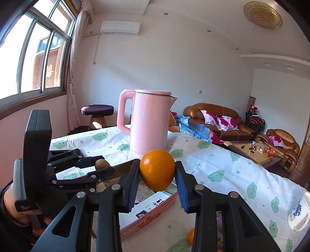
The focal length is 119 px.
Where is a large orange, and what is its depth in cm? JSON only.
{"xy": [157, 169], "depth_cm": 9.9}
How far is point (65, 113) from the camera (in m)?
1.671
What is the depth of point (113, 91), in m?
2.205
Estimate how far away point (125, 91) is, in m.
0.380
